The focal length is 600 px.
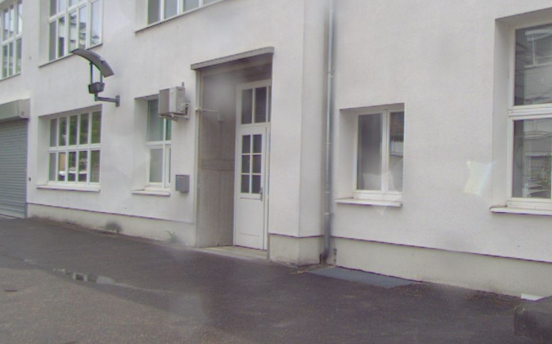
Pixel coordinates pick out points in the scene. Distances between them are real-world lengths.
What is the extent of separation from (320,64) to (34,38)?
41.3ft

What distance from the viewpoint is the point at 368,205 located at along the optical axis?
918 cm

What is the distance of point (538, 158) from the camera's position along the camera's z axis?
906cm

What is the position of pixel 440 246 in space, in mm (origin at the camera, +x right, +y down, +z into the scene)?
(2286, 995, 8155)

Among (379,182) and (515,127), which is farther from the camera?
(379,182)

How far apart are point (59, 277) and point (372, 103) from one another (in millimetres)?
12433

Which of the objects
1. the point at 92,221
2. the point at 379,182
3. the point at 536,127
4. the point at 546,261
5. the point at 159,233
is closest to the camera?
the point at 546,261

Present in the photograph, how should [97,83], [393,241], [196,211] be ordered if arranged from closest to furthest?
[393,241]
[196,211]
[97,83]

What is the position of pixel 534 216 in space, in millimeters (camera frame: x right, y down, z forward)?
(3148, 527, 7097)

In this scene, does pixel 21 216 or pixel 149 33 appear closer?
pixel 149 33

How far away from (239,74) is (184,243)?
3.41m

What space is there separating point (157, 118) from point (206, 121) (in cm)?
285

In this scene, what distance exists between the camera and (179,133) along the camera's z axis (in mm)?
12340

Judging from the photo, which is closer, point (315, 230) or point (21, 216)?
point (315, 230)

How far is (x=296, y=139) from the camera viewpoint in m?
9.64

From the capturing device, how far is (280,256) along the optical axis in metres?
9.95

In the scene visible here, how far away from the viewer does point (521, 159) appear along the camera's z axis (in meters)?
8.20

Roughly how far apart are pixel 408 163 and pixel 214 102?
16.3 feet

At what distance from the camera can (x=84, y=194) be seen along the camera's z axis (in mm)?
15996

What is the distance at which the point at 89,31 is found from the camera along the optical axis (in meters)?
16.9

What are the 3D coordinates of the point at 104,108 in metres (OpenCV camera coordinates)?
(-4.26, -1.53, 15.16)

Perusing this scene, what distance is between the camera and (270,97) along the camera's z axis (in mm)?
10103

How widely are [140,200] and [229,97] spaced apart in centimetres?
323
